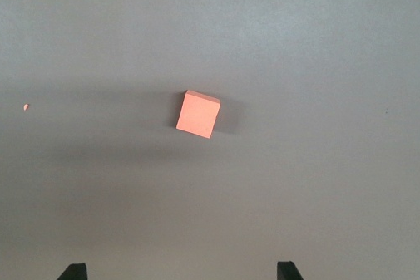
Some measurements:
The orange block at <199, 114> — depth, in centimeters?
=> 51.8
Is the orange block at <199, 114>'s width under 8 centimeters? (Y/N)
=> Y
